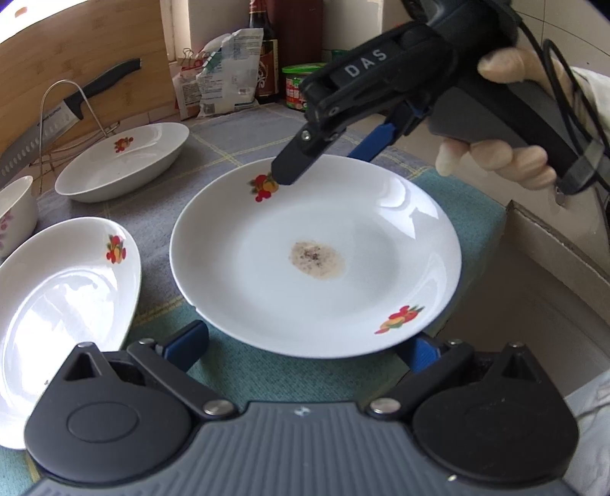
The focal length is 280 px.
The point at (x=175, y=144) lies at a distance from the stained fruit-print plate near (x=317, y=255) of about 0.249 m.
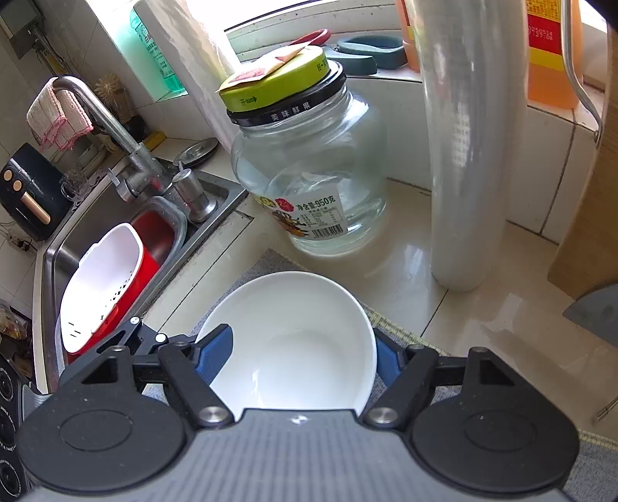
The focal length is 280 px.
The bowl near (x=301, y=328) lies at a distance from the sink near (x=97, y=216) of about 0.798 m.
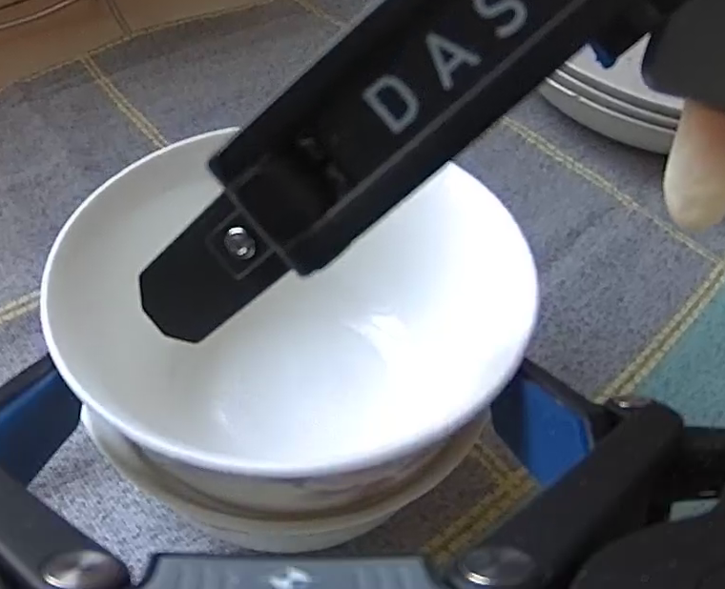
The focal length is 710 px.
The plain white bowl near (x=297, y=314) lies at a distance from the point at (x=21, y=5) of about 0.368 m.
